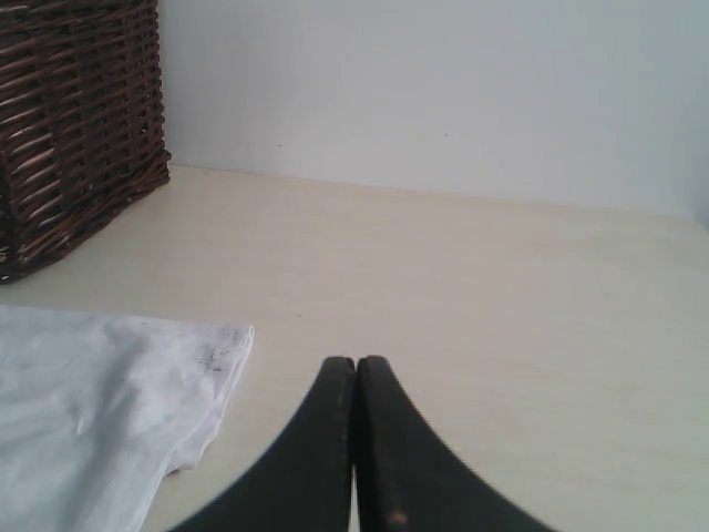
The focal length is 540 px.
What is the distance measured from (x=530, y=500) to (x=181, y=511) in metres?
0.20

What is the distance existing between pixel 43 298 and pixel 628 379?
0.47 metres

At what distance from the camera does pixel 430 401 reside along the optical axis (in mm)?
389

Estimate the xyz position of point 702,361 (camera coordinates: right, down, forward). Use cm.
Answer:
(29.1, 9.8, 45.9)

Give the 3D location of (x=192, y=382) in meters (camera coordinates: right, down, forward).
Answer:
(-0.106, 0.091, 0.362)

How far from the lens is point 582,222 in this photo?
68.5 cm

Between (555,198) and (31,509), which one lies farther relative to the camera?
(555,198)

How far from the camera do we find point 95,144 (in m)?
0.53

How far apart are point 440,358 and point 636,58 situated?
434 millimetres

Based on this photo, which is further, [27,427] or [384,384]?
[27,427]

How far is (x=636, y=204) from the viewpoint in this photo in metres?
0.72

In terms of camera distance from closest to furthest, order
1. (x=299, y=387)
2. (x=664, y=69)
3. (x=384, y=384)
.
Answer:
1. (x=384, y=384)
2. (x=299, y=387)
3. (x=664, y=69)

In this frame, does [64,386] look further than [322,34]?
No

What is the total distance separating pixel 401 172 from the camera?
71.9cm

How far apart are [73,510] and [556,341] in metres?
0.37

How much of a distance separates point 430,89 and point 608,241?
0.906 ft

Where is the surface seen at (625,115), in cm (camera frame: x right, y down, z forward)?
(32.4, -15.3, 65.6)

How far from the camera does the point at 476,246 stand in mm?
605

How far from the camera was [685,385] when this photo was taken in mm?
431

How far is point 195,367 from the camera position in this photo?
372 millimetres

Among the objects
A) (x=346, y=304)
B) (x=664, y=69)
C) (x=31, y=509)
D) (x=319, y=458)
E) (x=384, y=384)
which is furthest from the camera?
(x=664, y=69)

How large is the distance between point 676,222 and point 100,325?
68.2cm

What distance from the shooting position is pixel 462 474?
74 mm
